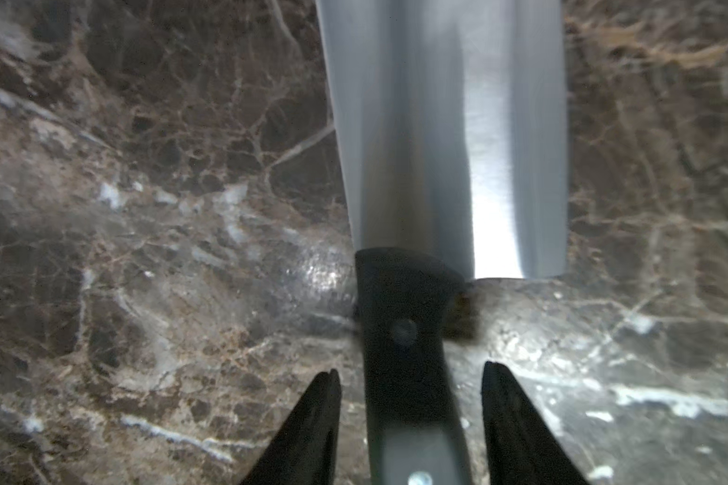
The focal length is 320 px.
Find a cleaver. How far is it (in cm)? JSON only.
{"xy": [439, 8], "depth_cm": 8.9}
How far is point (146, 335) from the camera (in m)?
0.117
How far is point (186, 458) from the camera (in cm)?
12.8
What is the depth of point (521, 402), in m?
0.078
